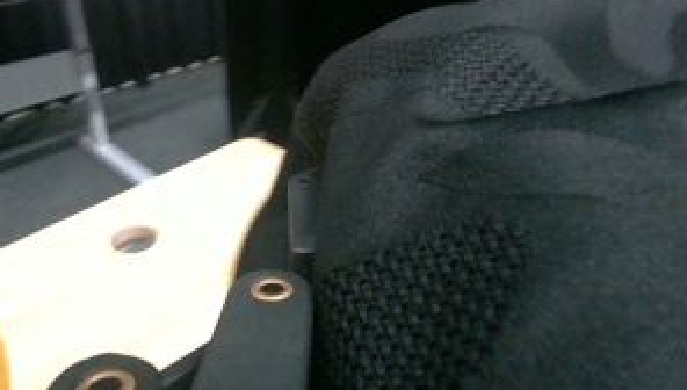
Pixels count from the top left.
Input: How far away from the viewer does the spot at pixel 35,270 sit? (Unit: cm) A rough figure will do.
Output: 45 cm
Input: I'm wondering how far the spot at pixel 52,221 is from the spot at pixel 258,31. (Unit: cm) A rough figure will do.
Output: 85 cm
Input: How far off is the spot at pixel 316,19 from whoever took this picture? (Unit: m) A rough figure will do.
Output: 1.44 m
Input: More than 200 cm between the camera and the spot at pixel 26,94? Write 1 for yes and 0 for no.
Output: 0
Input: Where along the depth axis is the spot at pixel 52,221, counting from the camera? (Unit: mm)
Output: 1447 mm
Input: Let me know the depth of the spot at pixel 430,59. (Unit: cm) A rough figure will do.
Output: 9 cm
